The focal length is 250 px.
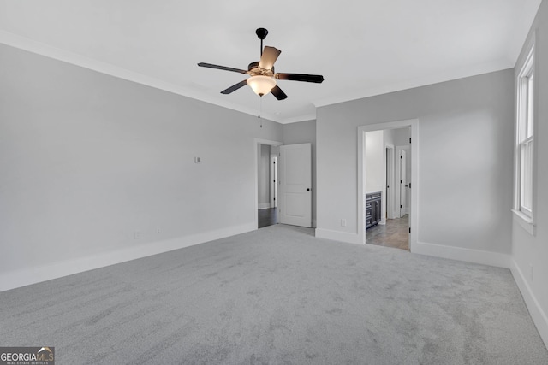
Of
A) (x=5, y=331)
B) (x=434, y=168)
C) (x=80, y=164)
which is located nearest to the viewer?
(x=5, y=331)

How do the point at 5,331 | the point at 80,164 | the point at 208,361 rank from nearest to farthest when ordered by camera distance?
the point at 208,361 < the point at 5,331 < the point at 80,164

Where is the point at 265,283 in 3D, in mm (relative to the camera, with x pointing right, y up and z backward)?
(-90, -1124, -2771)

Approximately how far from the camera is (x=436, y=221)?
12.2ft

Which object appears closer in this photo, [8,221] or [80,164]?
[8,221]

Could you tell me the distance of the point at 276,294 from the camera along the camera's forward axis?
250 cm

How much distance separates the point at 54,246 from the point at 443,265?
488cm

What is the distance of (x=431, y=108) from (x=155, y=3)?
12.3 ft

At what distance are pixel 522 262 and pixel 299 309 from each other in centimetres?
242

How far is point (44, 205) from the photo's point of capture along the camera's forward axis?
2.86 metres

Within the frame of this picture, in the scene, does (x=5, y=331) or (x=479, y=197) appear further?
(x=479, y=197)

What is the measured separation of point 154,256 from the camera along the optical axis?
3766 millimetres

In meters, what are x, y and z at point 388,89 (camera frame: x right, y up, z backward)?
(1.88, 1.53, -4.09)

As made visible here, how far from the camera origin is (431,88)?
3.72 metres

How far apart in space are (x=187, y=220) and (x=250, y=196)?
5.17 ft

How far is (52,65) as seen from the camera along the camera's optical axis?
294cm

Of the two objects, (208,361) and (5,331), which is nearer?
(208,361)

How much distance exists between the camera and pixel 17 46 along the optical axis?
8.86 feet

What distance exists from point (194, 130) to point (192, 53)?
5.26ft

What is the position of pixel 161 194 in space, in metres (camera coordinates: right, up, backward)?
(-1.79, -0.19, -3.96)

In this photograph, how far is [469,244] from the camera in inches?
137

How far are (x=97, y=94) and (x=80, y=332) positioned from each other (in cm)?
282

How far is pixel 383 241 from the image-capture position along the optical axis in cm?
459
